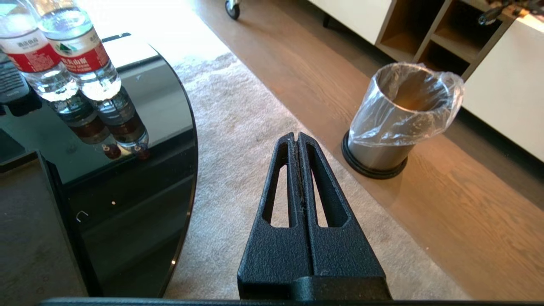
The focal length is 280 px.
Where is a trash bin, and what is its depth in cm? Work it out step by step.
Position in the image: (412, 100)
Edges: (375, 178), (427, 68)
Span in the image = √((427 − 375)² + (178 − 68)²) = 122 px
Real span ≈ 36.2 cm
Depth = focal length × real span ÷ span in the image = 280 × 36.2 ÷ 122 = 83.1 cm
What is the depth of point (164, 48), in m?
1.26
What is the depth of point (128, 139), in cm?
43.1
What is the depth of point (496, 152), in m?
1.00
